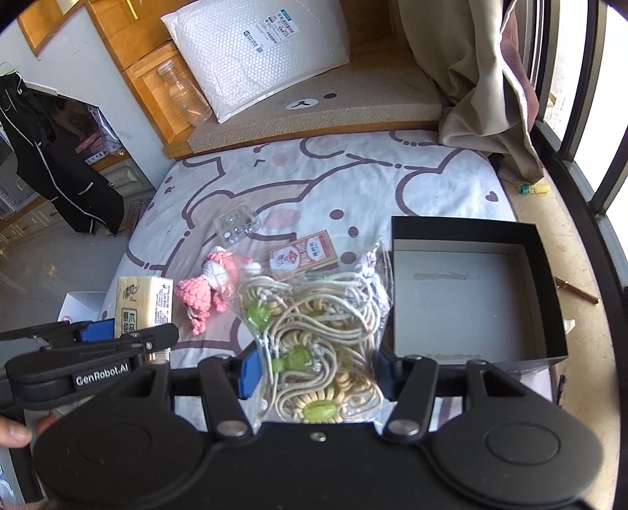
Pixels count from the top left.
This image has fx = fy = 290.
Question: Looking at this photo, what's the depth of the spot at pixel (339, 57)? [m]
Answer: 0.615

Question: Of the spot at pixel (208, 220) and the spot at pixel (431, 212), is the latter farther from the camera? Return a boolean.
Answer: false

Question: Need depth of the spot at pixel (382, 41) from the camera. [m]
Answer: 0.718

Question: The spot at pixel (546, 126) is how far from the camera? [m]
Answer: 0.397

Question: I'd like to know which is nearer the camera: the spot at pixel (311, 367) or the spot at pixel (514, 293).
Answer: spot at pixel (311, 367)

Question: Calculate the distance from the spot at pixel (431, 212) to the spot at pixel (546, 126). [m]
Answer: 0.353

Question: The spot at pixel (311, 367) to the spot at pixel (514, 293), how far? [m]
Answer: 0.323

